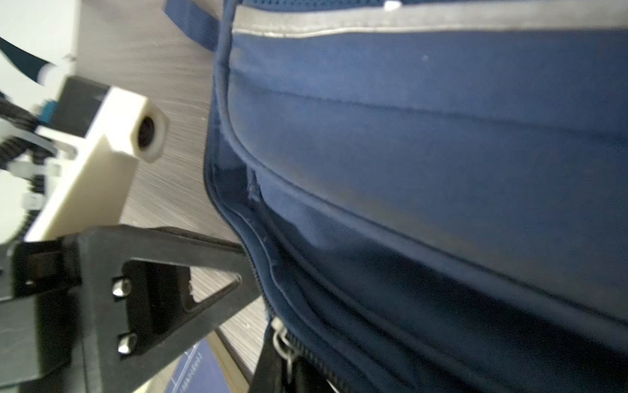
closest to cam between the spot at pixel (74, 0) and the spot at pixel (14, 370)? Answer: The spot at pixel (14, 370)
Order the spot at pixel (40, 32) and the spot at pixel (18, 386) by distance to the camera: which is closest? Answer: The spot at pixel (18, 386)
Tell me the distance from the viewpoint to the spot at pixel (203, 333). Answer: Around 112 millimeters
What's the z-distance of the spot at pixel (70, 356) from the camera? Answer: Around 86 millimeters
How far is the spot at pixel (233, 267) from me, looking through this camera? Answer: Around 118 millimeters
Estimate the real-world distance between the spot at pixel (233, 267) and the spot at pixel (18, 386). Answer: Around 78 millimeters
